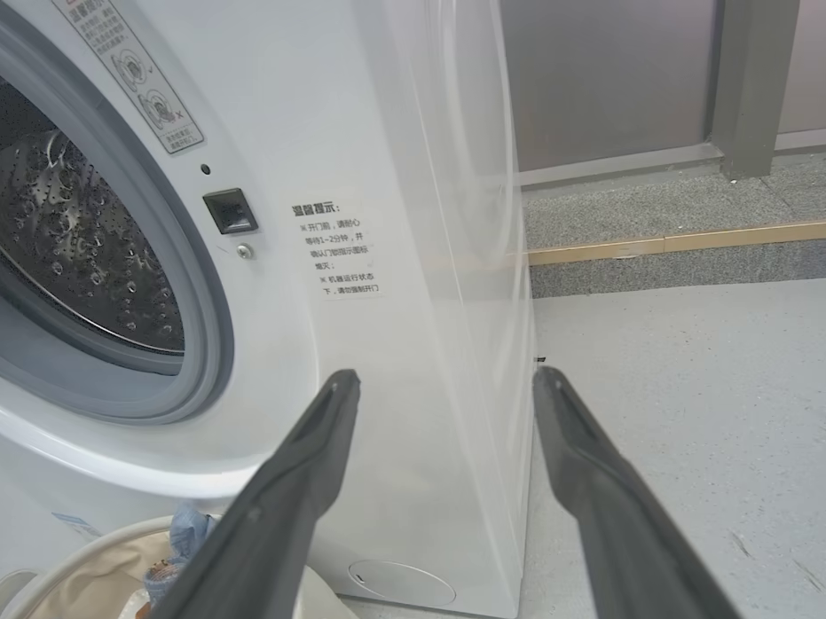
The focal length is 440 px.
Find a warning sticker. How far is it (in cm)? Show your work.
Pixel: (340, 249)
Endpoints: (325, 201), (351, 298)
Span in the image = √((351 − 325)² + (298 − 201)²) = 100 px
True span ≈ 5.0 cm
Distance = focal length × true span ÷ span in the image = 440 × 5.0 ÷ 100 = 22.0 cm
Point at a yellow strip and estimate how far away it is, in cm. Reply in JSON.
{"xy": [825, 229], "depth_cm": 74.8}
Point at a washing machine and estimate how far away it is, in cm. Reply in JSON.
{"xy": [202, 220], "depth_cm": 23.4}
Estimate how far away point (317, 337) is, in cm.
24.3
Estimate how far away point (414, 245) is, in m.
0.20
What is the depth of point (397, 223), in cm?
19.4
